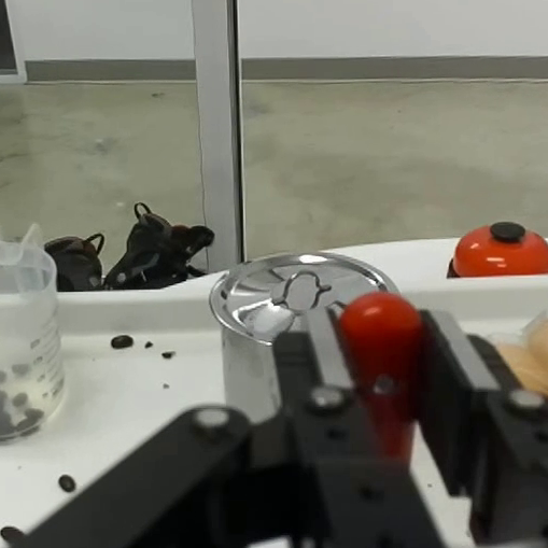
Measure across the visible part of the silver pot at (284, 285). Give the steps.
Actual size: about 9.1 cm
Opposite edges: (224, 369), (336, 255)
Size in pixels = sqrt((336 - 224)^2 + (369 - 255)^2) = 160 px
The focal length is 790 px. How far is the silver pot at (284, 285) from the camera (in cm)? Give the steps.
Depth = focal length * actual size / size in pixels = 790 * 9.1 / 160 = 44.9 cm
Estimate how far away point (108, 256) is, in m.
2.049
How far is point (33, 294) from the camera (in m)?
0.404
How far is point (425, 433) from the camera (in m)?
0.163
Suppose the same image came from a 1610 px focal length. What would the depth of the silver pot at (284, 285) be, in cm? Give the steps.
Depth = focal length * actual size / size in pixels = 1610 * 9.1 / 160 = 91.6 cm
